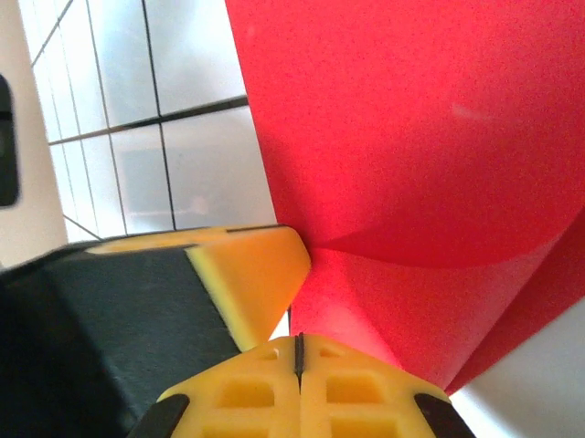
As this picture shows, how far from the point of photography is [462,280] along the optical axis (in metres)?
0.082

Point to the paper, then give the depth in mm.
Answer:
[411, 155], 86 mm

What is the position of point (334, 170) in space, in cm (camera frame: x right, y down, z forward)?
(1.2, -1.5, 10.5)

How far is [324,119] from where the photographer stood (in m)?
0.104

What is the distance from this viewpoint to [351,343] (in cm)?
11.4

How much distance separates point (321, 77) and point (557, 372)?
0.089m

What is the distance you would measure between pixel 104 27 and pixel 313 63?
19.7 cm

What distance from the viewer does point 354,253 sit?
106mm

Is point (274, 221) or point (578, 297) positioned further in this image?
point (274, 221)

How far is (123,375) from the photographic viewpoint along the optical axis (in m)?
0.091

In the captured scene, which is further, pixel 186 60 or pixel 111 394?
pixel 186 60

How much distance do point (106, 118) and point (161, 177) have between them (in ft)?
0.333

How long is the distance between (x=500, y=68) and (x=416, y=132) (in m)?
0.021

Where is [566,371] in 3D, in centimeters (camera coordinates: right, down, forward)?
(5.3, 2.9, 7.0)

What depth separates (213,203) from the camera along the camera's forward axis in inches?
6.50

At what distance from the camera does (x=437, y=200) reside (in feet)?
0.273

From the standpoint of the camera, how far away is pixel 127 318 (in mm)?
90

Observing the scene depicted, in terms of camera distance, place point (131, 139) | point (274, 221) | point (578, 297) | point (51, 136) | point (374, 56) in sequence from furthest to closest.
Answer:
point (51, 136) → point (131, 139) → point (274, 221) → point (374, 56) → point (578, 297)
